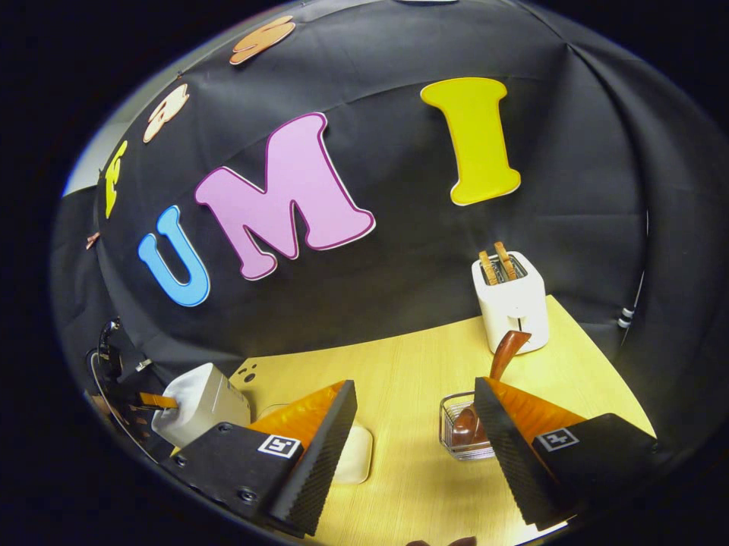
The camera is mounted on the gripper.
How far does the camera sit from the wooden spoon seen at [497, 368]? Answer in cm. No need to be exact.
Relative to the camera, the wooden spoon seen at [497, 368] sits at a depth of 22 centimeters.
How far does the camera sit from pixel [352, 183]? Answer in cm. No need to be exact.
Relative to the camera, pixel [352, 183] sits at a depth of 42 centimeters.
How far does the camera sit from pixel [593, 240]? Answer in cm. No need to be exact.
Relative to the camera, pixel [593, 240] sits at a depth of 37 centimeters.
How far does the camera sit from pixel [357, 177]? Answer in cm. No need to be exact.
Relative to the camera, pixel [357, 177] sits at a depth of 42 centimeters.
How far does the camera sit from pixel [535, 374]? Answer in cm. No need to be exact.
Relative to the camera, pixel [535, 374] sits at a depth of 32 centimeters.
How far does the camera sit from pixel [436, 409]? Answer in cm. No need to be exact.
Relative to the camera, pixel [436, 409] sits at a depth of 36 centimeters.
